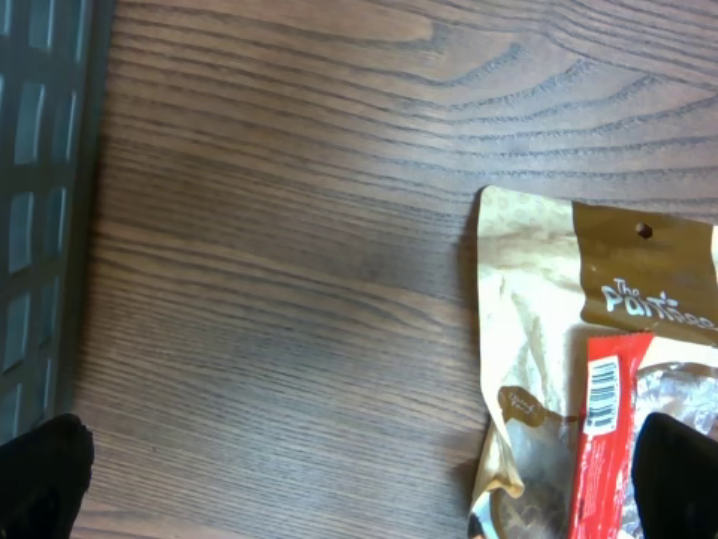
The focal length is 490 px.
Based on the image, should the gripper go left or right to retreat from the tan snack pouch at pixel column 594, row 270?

Left.

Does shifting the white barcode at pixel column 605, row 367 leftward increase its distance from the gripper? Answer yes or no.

No.

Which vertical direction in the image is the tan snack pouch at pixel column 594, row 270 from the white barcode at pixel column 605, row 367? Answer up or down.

Up.

